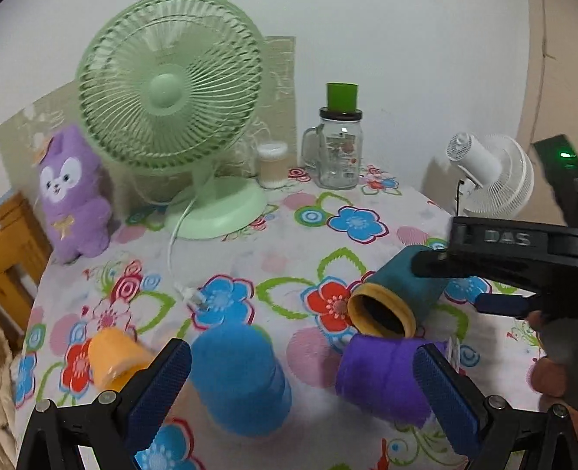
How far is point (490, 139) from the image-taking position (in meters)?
0.597

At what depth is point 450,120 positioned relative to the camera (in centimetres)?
67.8

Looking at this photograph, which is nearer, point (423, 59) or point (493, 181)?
point (423, 59)

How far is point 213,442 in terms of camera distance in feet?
0.511

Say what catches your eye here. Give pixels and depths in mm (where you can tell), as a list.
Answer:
- flowered tablecloth [297,239]: 357 mm
- purple cup [381,380]: 148 mm
- green desk fan [176,105]: 224 mm
- green lid [342,97]: 386 mm
- white fan [492,174]: 563 mm
- purple plush toy [73,191]

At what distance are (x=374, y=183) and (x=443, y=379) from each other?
459 mm

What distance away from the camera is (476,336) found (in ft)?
0.701

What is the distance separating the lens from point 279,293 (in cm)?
28.2

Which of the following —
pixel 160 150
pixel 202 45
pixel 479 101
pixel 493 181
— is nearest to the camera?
pixel 202 45

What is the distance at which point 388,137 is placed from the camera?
0.628 metres

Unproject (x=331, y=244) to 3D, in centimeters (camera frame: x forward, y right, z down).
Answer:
(34.6, 5.6, 1.3)

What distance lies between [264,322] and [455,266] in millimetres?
184

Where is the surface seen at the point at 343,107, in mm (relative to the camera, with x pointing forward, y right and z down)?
(395, 85, -210)

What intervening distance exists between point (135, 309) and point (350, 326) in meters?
0.244

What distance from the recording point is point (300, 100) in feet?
1.616

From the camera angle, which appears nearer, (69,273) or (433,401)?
(433,401)

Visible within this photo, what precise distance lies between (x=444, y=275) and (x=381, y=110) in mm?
555

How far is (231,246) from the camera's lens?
352 millimetres
